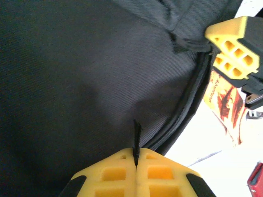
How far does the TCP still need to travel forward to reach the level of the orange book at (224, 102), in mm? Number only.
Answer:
182
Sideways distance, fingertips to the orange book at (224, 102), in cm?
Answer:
right: 15.9
